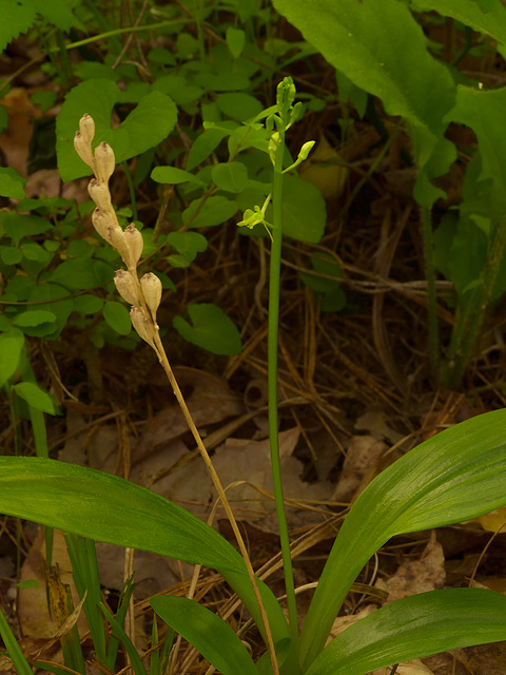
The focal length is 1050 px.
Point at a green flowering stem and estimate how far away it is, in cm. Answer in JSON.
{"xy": [272, 352], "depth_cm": 27.6}
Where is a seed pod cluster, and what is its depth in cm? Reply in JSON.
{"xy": [118, 235], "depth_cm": 23.2}
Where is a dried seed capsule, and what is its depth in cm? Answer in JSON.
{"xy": [151, 291], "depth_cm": 23.7}
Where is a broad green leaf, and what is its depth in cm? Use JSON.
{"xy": [100, 111], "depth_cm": 35.0}
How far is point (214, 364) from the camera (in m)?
0.451
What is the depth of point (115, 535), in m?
0.257
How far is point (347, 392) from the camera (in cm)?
44.3
